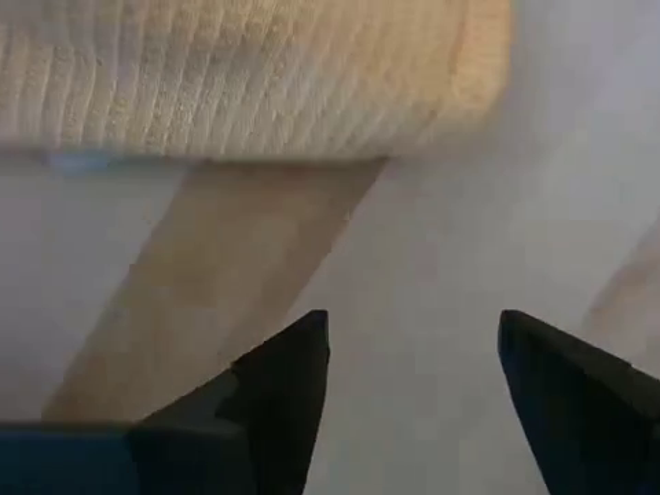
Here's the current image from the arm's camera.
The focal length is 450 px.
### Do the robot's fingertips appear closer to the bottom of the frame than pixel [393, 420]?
no

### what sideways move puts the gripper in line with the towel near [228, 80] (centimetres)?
4.6 left

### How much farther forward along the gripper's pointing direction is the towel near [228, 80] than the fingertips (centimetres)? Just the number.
1.8

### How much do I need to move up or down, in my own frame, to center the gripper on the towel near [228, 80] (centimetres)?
5.8 up

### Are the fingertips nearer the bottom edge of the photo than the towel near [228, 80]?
yes

